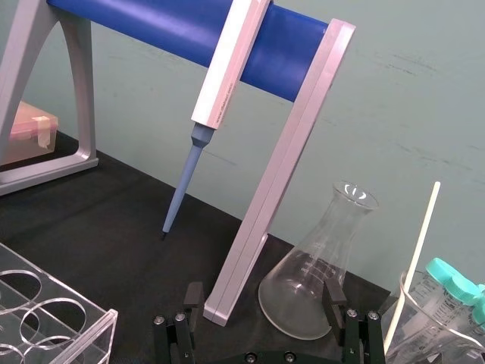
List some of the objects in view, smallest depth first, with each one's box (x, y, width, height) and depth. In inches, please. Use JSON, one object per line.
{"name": "white and blue pipette", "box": [162, 0, 109, 239], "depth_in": 8.5}
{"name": "glass beaker", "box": [386, 271, 97, 93], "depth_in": 9.6}
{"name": "glass Erlenmeyer flask", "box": [258, 182, 120, 158], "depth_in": 11.0}
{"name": "pink plastic box", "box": [1, 102, 57, 63], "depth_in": 15.4}

